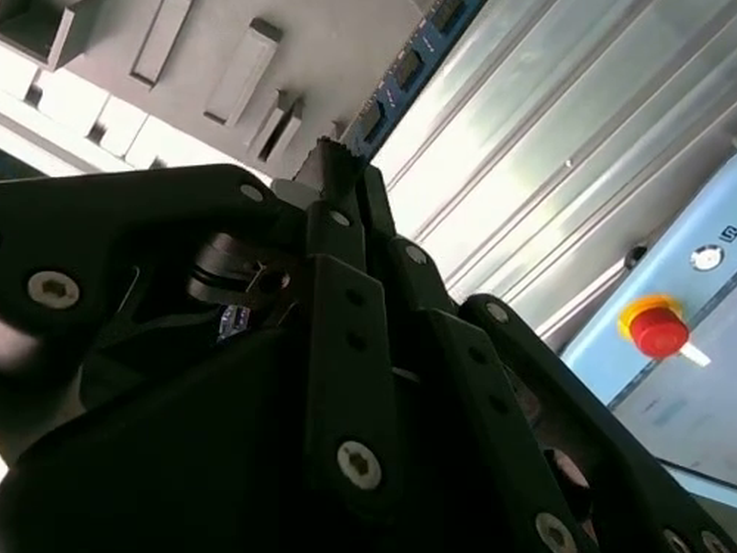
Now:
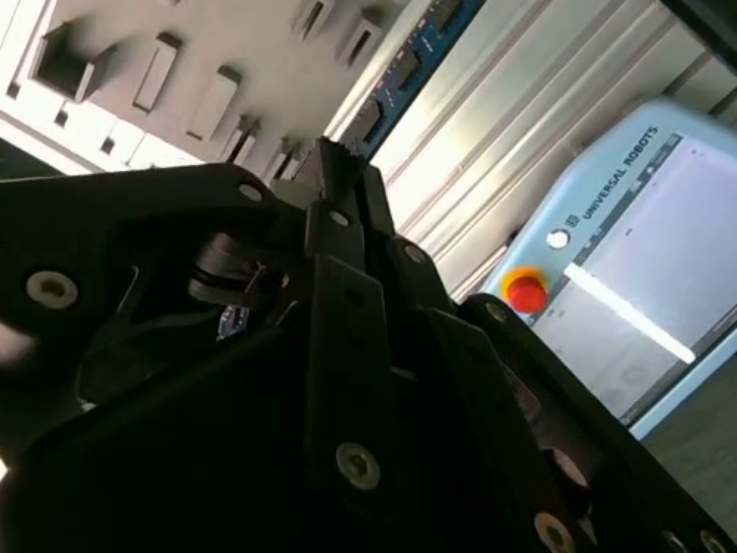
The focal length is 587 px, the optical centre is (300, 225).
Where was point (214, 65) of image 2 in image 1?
[245, 17]
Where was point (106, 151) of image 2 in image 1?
[95, 140]
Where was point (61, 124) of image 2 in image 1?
[33, 103]
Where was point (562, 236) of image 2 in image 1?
[713, 254]
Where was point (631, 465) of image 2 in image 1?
on the gripper
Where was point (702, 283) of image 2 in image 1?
out of view
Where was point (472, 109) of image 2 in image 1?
[596, 82]
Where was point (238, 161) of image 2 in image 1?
[273, 152]
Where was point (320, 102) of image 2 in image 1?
hidden
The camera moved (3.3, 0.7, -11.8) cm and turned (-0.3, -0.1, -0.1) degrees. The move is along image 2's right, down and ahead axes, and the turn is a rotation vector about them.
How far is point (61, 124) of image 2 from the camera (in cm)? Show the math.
In image 1: (33, 103)
Lens distortion: small
With the camera's turn undone = (33, 103) rotated by (0.3, 0.1, 0.1) degrees = (34, 99)
Disparity in x = 34 - 61 = -27 px
Pixels from centre = 34 - 300 = -266 px
Depth = (focal length · move right - pixels from centre · move ahead) / disparity = (587 · 3.3 - (-266) · (-11.8)) / (-27) = (1937.1 - 3138.8) / (-27) = -1201.7 / (-27) = 44.5 cm
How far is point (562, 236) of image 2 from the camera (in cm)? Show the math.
In image 1: (713, 254)
Lens distortion: small
With the camera's turn undone = (713, 254) rotated by (0.3, 0.1, 0.1) degrees = (714, 252)
Disparity in x = 714 - 562 = 152 px
Pixels from centre = 714 - 300 = 414 px
Depth = (focal length · move right - pixels from centre · move ahead) / disparity = (587 · 3.3 - 414 · (-11.8)) / 152 = (1937.1 - (-4885.2)) / 152 = 6822.3 / 152 = 44.9 cm
